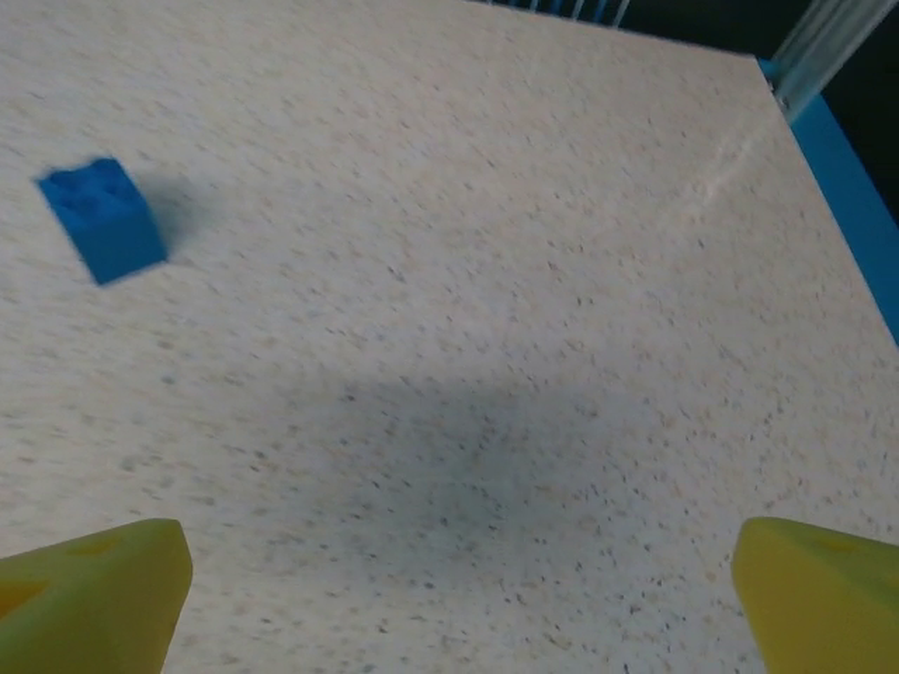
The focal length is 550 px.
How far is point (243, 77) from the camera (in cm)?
33.0
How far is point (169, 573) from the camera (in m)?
0.089
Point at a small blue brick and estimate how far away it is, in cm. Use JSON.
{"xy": [107, 221], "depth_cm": 21.7}
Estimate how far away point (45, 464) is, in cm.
20.1
